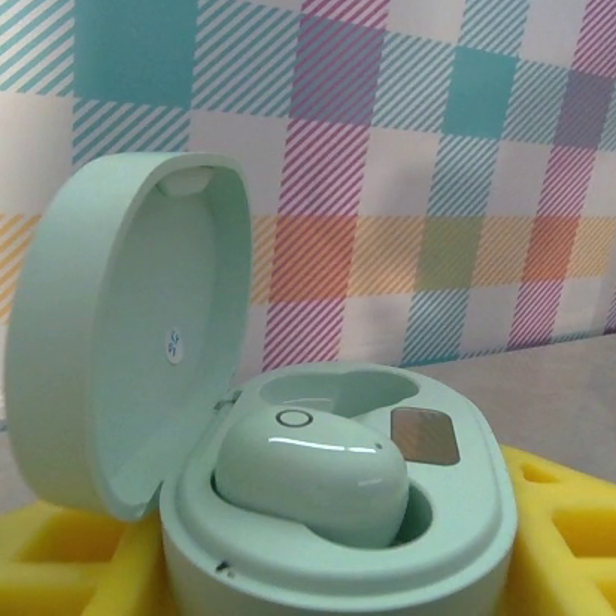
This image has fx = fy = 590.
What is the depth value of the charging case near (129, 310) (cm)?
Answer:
7.2 centimeters
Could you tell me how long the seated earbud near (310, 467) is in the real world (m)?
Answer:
0.021 meters
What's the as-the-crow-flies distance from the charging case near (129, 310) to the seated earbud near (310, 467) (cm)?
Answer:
3.0 centimeters
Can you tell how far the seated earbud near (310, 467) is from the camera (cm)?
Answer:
5.9 centimeters
